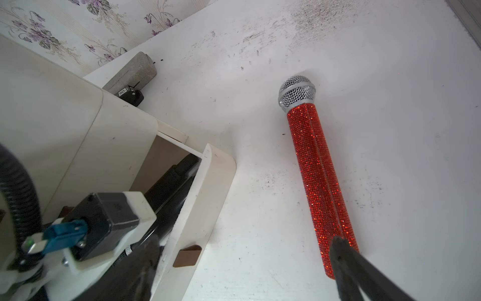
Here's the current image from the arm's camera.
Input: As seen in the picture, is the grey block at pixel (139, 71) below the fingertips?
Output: no
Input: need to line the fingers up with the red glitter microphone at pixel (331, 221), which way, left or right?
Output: right
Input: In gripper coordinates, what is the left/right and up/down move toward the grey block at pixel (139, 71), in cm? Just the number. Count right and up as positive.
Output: -24.6, 6.4
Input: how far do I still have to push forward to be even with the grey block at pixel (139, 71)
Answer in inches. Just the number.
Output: 14.5
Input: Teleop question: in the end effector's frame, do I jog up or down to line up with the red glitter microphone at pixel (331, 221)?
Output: down
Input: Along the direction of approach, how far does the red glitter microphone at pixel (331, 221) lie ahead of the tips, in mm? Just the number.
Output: 68
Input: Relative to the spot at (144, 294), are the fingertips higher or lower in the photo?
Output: higher
